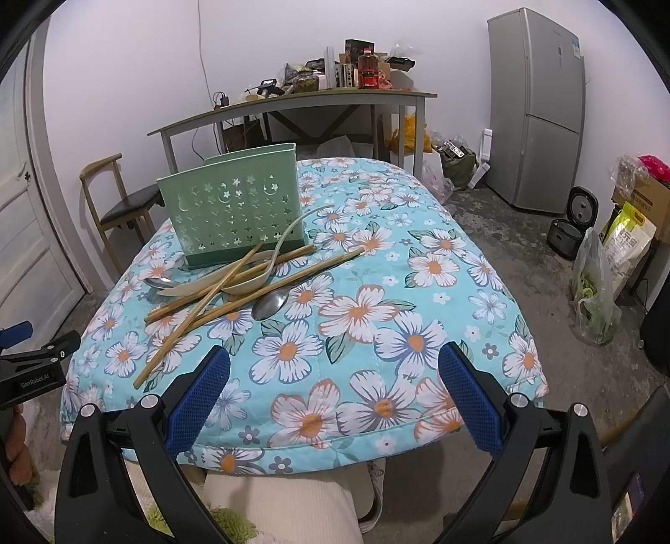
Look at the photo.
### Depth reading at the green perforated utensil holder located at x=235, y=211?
~30.1 centimetres.

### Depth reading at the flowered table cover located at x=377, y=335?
~22.7 centimetres.

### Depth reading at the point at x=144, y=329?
~24.7 centimetres.

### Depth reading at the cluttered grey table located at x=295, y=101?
~76.7 centimetres.

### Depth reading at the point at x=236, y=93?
~176.7 centimetres.

